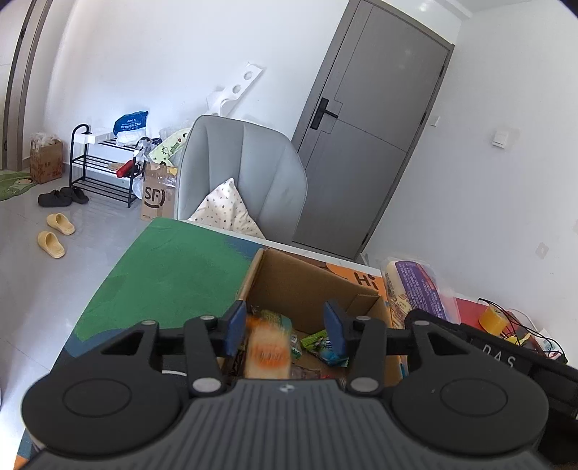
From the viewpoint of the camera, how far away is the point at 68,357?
17.5 centimetres

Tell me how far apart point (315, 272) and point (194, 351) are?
218mm

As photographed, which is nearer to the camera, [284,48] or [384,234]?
[284,48]

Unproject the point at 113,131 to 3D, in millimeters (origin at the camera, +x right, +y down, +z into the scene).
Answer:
(-1151, -742, 1414)

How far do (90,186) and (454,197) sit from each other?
2413 mm

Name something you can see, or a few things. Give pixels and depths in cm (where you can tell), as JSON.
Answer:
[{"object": "mat", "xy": [173, 271], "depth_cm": 34.1}, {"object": "grey armchair", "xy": [245, 173], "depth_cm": 83.6}, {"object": "blurred orange snack packet", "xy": [269, 353]}, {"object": "open cardboard box", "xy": [307, 285], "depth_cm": 29.1}, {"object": "grey door", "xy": [368, 144], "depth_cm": 170.5}]

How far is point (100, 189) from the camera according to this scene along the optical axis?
1.626 meters

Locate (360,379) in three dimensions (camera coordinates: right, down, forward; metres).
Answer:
(0.020, 0.036, 0.062)

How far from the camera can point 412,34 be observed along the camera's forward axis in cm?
128.6

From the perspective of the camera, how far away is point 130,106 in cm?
147.6

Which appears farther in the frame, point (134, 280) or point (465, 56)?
point (465, 56)

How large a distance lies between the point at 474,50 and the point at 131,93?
2334 mm

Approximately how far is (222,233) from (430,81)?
188.7 centimetres

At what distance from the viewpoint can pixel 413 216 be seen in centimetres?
156.0

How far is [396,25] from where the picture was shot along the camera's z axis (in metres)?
1.264

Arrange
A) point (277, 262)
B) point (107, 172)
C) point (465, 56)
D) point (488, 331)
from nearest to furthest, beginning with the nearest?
point (277, 262)
point (488, 331)
point (465, 56)
point (107, 172)

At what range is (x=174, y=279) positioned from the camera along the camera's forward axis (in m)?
0.329

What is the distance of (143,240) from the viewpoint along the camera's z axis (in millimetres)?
369
